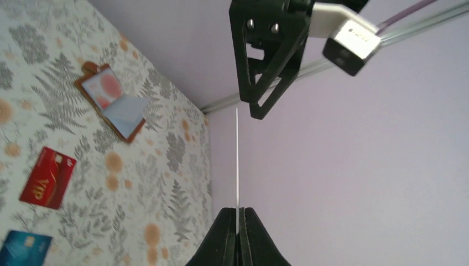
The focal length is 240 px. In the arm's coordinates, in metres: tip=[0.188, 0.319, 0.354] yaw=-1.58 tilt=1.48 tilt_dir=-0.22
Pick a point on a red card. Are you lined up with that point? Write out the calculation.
Red card: at (51, 174)
Spot straight below the gripper: left of the image
Error right in the image: about 0.036 m
Error up in the image: about 0.182 m
Image right, in the arm's axes = (cos(yaw), sin(yaw)) = (cos(-1.58), sin(-1.58)) = (-0.009, -1.000)
Image up, in the arm's axes = (-sin(yaw), cos(yaw)) = (1.000, -0.009)
Move = error right * image right + error up * image up = 0.036 * (-0.009, -1.000) + 0.182 * (1.000, -0.009) = (0.182, -0.038) m
New position = tip + move = (0.188, 0.319) + (0.182, -0.038) = (0.370, 0.281) m
Length of the move = sqrt(0.182^2 + (-0.038)^2) = 0.186 m
Lined up (within 0.02 m)? 0.186 >= 0.02, so no
